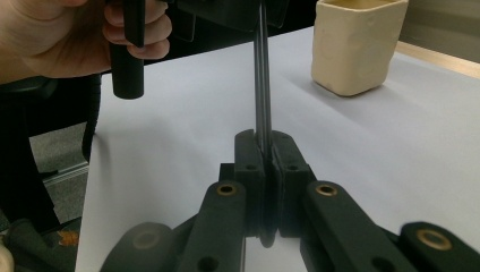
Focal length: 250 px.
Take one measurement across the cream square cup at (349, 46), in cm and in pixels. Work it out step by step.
Actual span ≈ 9.5 cm
Endpoints: (314, 44), (394, 49)
Span in the image = √((394 − 314)² + (49 − 44)²) = 80 px
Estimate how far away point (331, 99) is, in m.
0.329
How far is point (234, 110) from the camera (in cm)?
33.1
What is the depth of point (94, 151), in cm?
29.3
